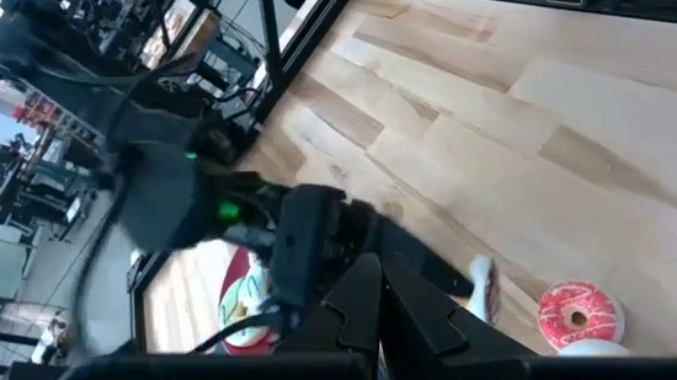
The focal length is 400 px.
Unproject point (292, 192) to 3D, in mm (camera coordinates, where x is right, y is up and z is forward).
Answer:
(-24, -1, 214)

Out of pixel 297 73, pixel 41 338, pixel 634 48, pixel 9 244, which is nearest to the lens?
pixel 634 48

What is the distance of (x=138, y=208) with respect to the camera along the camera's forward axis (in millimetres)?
243

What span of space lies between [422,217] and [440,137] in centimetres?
9.2

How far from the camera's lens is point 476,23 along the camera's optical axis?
0.458m

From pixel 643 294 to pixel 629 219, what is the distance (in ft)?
0.168

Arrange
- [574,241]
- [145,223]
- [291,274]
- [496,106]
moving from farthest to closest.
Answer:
1. [496,106]
2. [574,241]
3. [145,223]
4. [291,274]

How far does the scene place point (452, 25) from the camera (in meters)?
0.488

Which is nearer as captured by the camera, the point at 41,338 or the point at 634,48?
the point at 634,48

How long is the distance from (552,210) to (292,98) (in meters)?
0.512

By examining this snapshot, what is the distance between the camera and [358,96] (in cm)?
56.7

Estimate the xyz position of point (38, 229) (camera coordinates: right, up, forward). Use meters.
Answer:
(-3.676, -0.485, 4.912)

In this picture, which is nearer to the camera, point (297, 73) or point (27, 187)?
point (297, 73)

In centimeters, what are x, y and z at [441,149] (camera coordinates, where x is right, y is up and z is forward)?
(10.7, 4.2, 41.2)

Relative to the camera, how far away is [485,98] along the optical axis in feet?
1.313

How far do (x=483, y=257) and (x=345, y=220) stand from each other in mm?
143

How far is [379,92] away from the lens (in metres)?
0.534

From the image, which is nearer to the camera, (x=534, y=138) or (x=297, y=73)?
(x=534, y=138)

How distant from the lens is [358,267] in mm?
93

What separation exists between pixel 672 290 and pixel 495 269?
0.113 meters

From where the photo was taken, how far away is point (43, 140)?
4.903 m

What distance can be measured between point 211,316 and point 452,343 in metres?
0.590

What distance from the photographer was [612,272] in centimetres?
25.6
